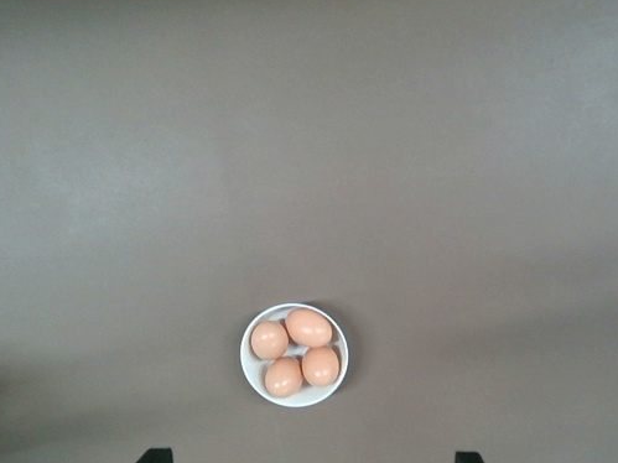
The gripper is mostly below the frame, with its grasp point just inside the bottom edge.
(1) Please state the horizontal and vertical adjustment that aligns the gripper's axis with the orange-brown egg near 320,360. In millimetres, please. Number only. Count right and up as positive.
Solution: [-18, -58]
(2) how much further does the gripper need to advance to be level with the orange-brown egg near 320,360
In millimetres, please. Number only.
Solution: 345
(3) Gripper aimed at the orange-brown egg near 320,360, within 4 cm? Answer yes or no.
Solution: no
